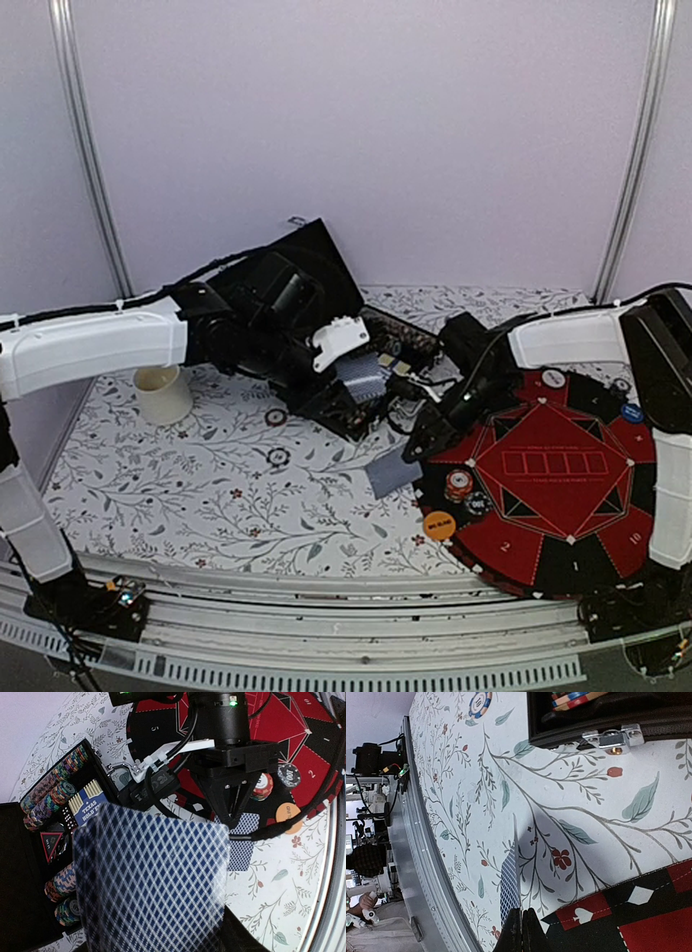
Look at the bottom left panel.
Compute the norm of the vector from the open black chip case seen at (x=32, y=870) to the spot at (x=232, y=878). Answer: 330 mm
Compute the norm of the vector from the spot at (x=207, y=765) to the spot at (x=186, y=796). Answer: 116 mm
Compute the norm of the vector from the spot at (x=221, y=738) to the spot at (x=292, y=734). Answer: 246 mm
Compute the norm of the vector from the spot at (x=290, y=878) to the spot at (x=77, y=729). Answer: 523 mm
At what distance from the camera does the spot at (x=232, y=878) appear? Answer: 239 mm
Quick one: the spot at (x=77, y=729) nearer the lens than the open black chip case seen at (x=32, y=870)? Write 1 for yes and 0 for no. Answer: 0
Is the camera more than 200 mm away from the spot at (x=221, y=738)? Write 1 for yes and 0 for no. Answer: 0
